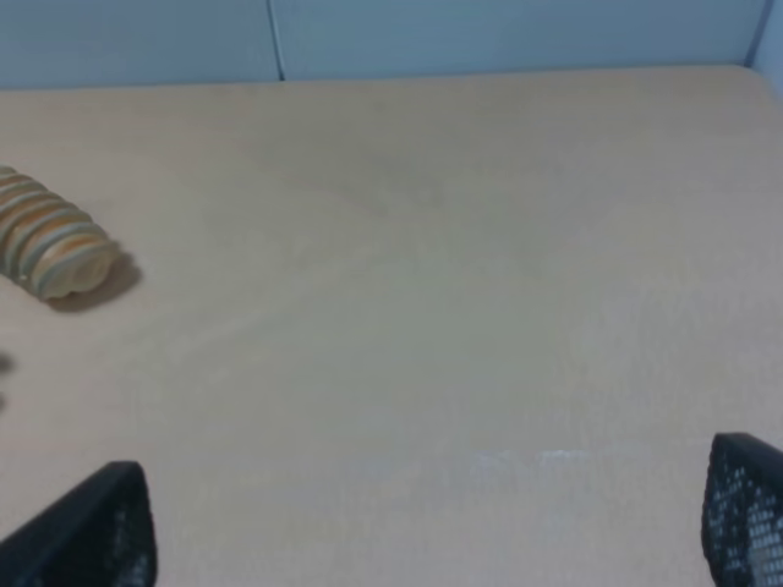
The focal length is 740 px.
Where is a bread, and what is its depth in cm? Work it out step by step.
Location: (55, 251)
Edge pixels: (13, 281), (66, 200)
Span in pixels = sqrt((66 - 13)**2 + (281 - 200)**2) = 97 px
Real span ~ 6.1 cm
Distance = focal length * real span / span in pixels = 740 * 6.1 / 97 = 46.5 cm
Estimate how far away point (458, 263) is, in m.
0.52
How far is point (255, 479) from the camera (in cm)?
40.0
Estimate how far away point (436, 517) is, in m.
0.38
